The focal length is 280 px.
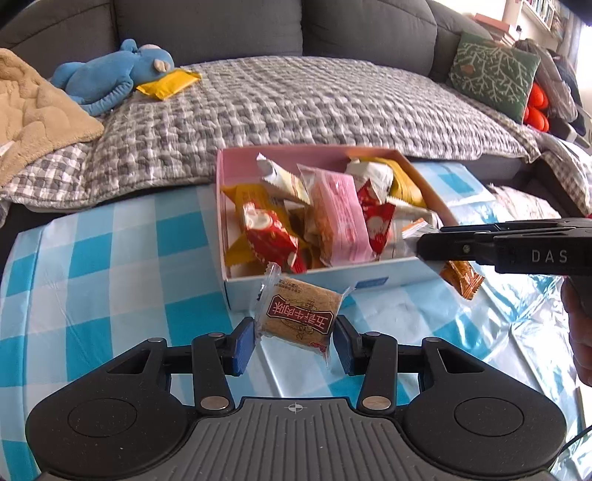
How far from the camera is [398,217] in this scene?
0.884 feet

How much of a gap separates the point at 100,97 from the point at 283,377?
2.076 ft

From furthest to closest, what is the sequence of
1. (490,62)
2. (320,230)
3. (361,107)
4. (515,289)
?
(490,62)
(361,107)
(515,289)
(320,230)

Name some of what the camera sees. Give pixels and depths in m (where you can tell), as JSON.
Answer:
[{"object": "desk", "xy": [92, 259], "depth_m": 0.249}, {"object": "blue plush toy", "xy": [107, 79], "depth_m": 0.398}, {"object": "yellow packet", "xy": [168, 84], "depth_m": 0.422}, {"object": "snack box", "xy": [315, 279]}, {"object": "clear-wrapped brown biscuit", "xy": [299, 315]}, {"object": "grey checked blanket", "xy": [296, 107], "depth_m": 0.389}]

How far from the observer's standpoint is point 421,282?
276mm

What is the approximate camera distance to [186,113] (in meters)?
0.35

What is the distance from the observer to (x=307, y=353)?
0.733 feet

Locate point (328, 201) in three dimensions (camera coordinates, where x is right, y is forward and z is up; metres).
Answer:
(0.028, 0.236, 0.048)

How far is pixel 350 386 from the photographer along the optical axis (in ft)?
0.68

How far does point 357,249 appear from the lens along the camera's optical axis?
0.23 metres

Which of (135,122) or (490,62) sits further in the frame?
(490,62)

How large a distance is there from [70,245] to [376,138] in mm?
470

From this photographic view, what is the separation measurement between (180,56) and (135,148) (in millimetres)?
491

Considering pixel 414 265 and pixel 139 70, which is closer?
pixel 414 265

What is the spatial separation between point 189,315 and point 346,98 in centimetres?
42.2

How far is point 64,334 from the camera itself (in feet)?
0.62

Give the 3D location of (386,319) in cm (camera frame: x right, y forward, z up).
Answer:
(8.4, 24.4, -5.9)

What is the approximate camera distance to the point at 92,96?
0.40m
